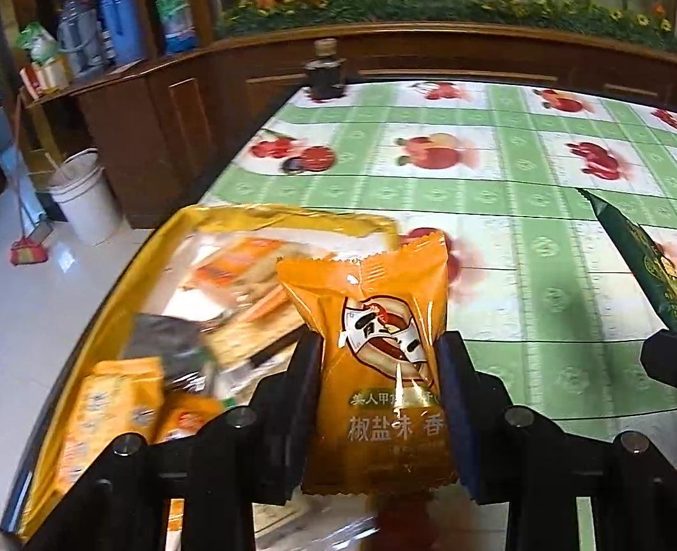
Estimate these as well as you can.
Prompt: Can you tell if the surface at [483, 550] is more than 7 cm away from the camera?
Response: yep

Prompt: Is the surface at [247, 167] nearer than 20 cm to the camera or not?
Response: nope

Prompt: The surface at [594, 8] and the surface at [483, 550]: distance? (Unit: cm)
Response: 146.5 cm

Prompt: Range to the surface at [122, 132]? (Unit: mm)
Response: 1314 mm

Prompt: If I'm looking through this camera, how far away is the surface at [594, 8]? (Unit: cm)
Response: 87.3 cm

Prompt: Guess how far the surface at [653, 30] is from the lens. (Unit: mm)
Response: 811 mm

